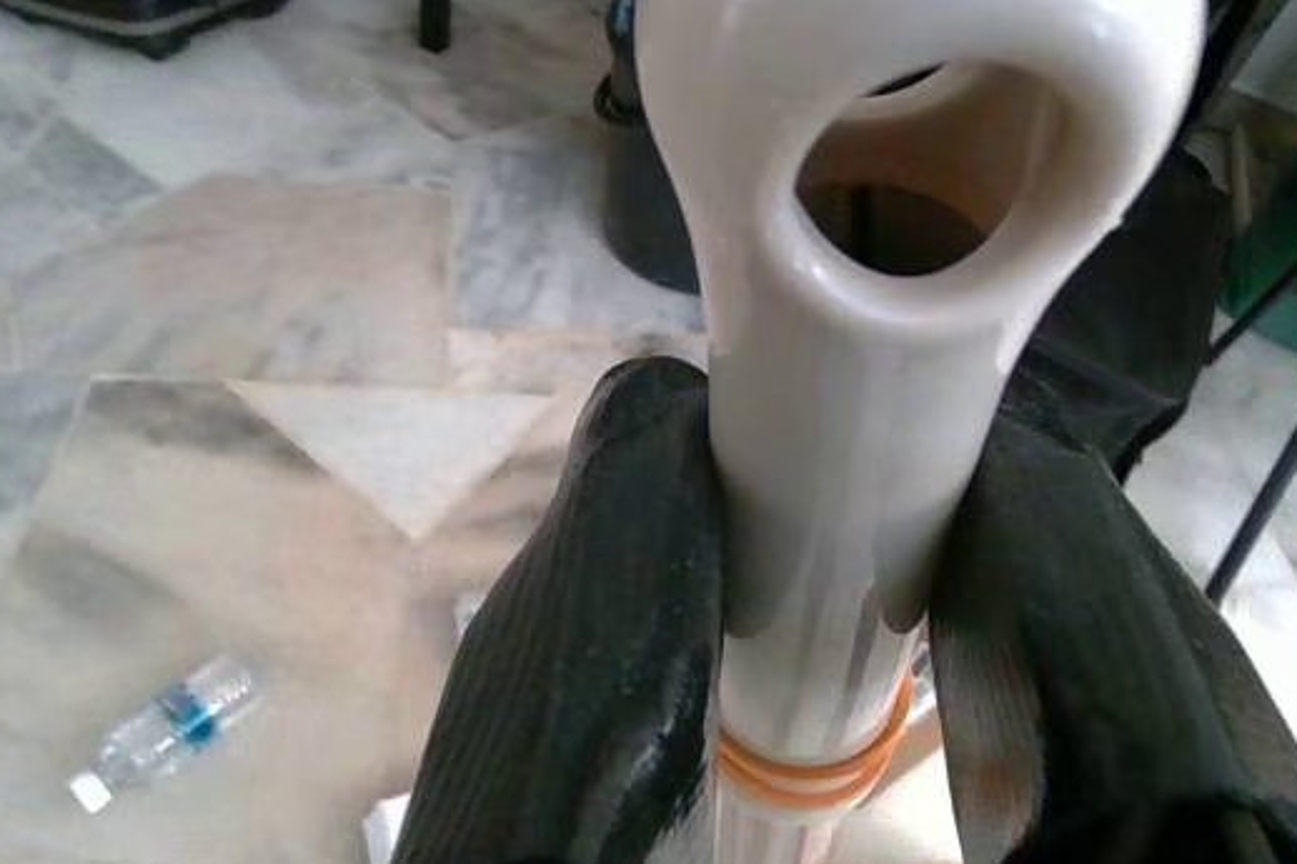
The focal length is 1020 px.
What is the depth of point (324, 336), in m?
0.981
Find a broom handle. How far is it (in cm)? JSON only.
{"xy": [920, 136], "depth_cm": 6.8}
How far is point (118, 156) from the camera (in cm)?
106.8
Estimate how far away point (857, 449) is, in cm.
7.0
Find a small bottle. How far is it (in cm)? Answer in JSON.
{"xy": [169, 722], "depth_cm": 71.0}
